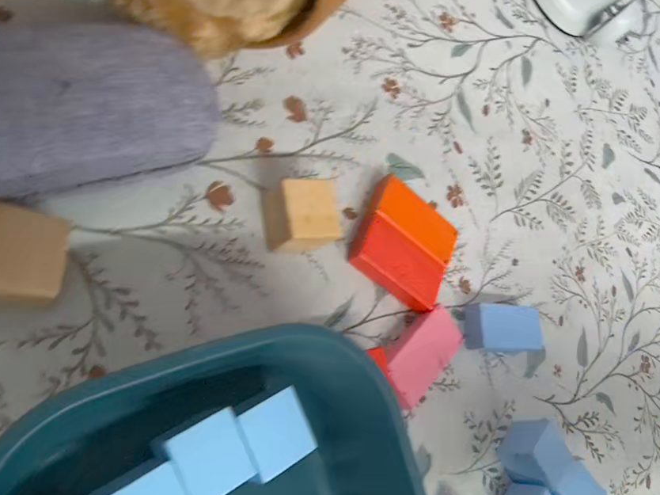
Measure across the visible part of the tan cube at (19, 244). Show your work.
Physical span ≈ 3.2 cm
Opposite edges: (6, 300), (28, 209)
Apparent span = √((28 - 6)² + (300 - 209)²) = 94 px
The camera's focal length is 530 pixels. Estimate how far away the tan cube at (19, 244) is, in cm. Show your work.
Distance = focal length × physical span / apparent span = 530 × 3.2 / 94 = 18.0 cm
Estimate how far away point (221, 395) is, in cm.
24.9
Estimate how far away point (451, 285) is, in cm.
34.5
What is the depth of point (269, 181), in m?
0.29
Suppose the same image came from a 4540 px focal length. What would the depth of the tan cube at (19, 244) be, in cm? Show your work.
Distance = focal length × physical span / apparent span = 4540 × 3.2 / 94 = 154.6 cm
